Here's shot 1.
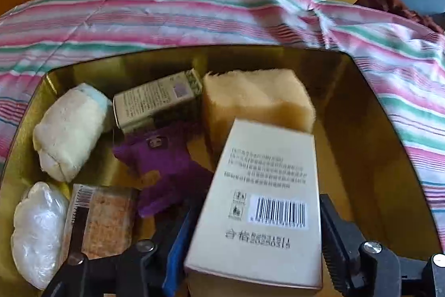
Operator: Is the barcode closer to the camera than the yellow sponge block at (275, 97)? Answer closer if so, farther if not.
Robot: Closer.
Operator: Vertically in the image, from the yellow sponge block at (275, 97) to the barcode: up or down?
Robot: Down.
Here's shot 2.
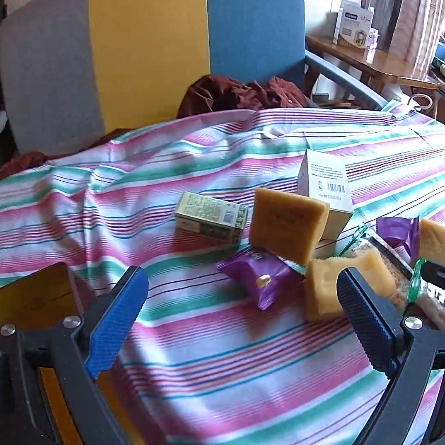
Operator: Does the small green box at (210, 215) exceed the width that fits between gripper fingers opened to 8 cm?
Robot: No.
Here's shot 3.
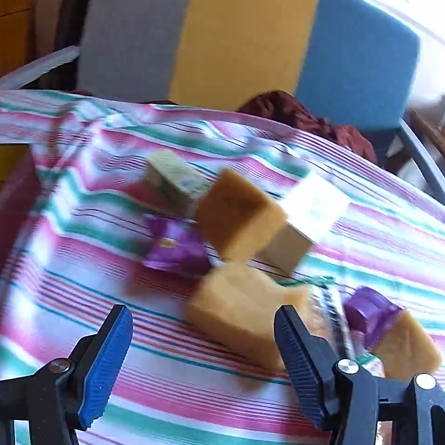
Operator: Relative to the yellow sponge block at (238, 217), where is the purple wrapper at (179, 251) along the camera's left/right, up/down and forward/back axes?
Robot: 4.5 cm left, 2.6 cm down, 0.0 cm back.
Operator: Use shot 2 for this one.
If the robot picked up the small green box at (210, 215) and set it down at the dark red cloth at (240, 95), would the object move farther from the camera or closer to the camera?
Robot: Farther.
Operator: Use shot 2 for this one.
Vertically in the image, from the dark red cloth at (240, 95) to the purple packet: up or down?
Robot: Down.
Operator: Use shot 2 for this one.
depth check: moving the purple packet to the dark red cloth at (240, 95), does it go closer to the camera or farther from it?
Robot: Farther.
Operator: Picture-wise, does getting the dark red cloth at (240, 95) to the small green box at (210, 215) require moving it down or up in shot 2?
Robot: Down.
